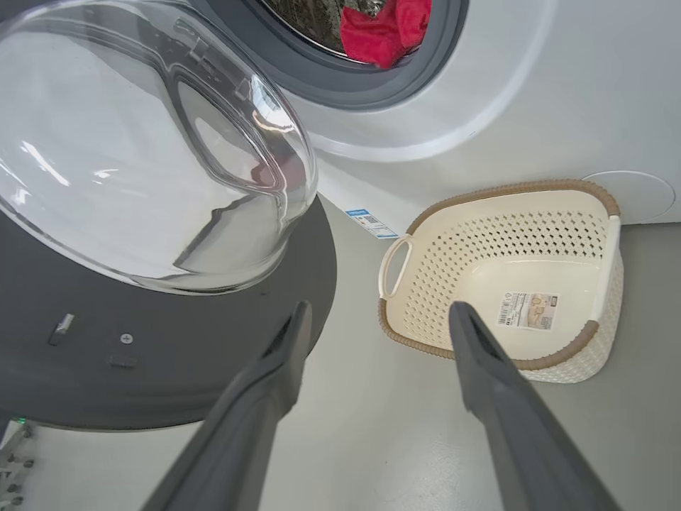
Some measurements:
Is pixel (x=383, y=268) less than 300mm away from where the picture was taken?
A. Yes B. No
B
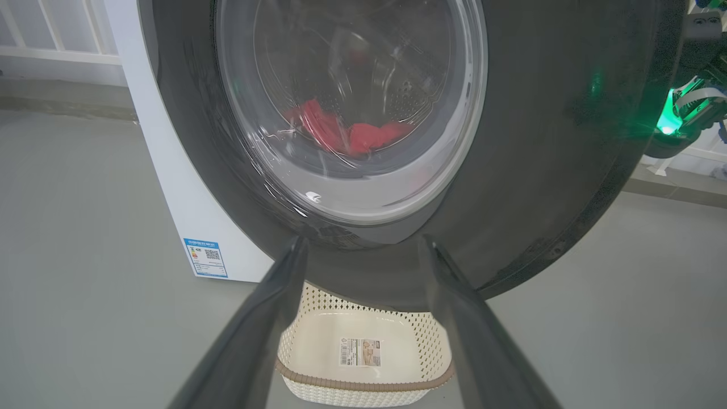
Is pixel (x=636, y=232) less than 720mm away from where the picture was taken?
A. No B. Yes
A
